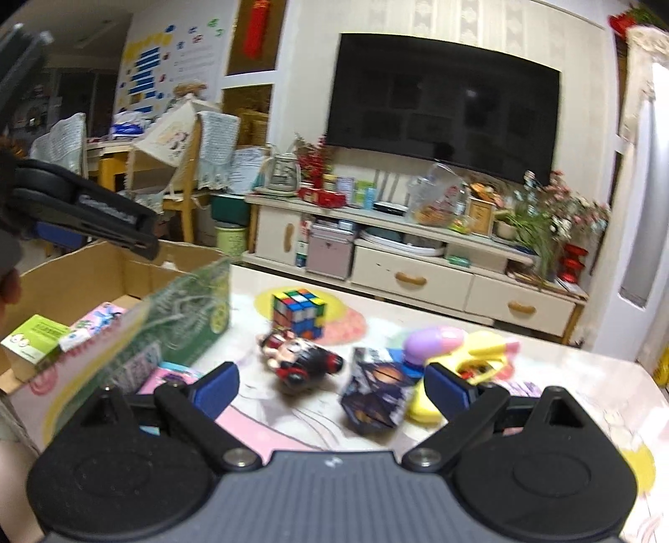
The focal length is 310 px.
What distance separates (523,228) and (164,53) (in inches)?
104.16

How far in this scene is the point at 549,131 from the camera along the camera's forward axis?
1.088 metres

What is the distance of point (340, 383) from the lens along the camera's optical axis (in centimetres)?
31.3

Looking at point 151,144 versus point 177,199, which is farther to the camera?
point 177,199

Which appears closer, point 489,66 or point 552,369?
point 552,369

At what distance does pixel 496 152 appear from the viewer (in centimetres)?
122.3

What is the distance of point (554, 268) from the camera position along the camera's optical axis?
45.08 inches

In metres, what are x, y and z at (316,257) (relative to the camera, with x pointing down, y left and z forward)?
(-0.145, 0.079, 1.375)

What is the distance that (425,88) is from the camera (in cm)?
122.6

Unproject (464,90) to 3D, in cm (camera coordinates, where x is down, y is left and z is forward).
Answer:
(-96.0, -62.7, 117.0)

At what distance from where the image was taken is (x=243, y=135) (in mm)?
1620

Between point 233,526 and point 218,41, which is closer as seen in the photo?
point 233,526

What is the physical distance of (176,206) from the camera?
4.619ft

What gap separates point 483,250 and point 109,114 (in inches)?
121.16

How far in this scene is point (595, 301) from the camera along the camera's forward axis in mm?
1013

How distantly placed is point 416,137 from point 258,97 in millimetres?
939

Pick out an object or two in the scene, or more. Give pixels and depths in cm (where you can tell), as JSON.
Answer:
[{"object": "dark blue box", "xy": [376, 393], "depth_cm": 23.3}, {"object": "green-and-white box", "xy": [36, 341]}]

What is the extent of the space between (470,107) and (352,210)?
0.788 m
